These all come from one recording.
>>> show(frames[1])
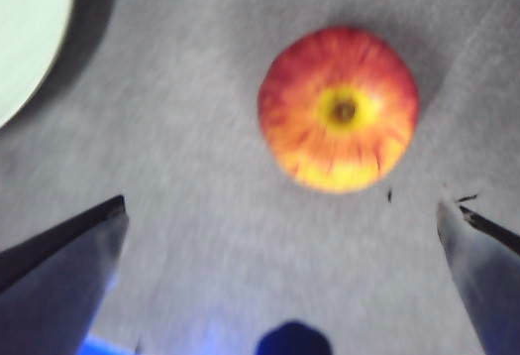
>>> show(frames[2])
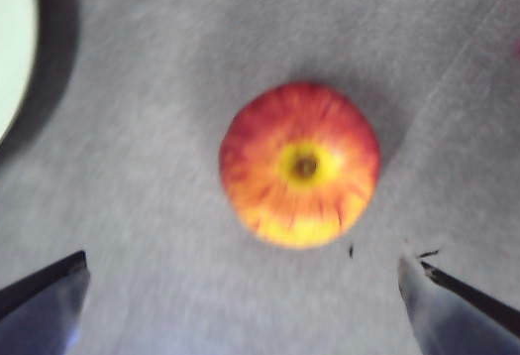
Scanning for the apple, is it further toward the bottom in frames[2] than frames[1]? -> Yes.
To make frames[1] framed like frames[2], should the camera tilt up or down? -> Up.
